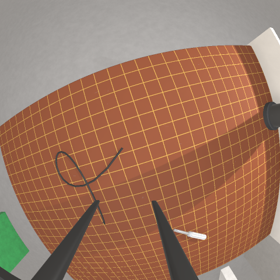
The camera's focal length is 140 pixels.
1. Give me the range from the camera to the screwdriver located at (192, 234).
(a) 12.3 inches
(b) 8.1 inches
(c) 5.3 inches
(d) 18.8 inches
a
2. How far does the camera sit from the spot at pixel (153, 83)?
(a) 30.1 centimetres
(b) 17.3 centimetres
a
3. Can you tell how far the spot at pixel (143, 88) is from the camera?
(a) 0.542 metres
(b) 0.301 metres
b
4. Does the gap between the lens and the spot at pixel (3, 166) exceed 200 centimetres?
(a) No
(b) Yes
a
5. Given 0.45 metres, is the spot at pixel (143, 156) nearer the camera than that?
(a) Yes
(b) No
a
